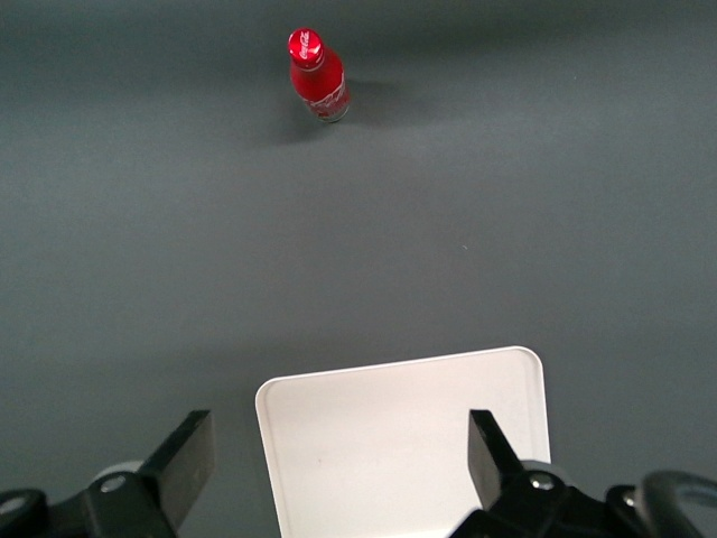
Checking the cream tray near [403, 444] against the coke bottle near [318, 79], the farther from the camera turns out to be the cream tray.
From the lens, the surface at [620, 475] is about 0.59m away.
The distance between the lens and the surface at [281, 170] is 0.53m.
